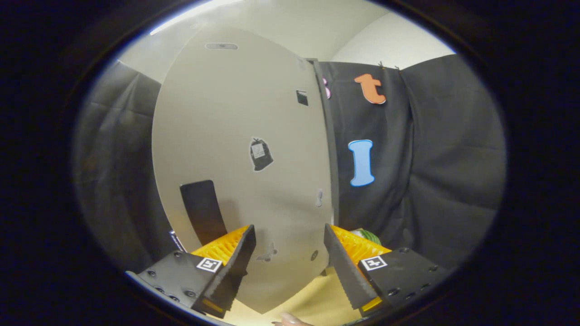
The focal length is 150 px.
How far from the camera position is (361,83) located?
0.793 meters

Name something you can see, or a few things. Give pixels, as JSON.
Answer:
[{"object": "black handle plate", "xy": [203, 210]}, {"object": "dark strip", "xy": [330, 136]}, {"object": "pale yellowish floor", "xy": [317, 299]}]

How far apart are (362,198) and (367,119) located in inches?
24.01

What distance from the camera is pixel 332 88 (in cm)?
82.3

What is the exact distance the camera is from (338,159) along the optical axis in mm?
891

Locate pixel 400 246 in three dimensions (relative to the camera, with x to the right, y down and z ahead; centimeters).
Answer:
(92.4, 77.4, 85.8)

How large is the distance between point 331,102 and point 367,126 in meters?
0.295

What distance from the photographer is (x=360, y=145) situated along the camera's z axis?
0.865m

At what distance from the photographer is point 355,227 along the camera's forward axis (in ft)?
3.159

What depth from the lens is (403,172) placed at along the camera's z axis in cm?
85.9

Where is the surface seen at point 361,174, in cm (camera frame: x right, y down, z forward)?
(44.1, 4.2, 89.5)

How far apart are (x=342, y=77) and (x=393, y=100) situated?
41.2 centimetres

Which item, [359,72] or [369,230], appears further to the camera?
[369,230]

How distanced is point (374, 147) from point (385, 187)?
0.331 m

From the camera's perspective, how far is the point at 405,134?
0.803 metres

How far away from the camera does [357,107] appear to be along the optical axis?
82.8 cm

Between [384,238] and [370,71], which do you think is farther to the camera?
[384,238]
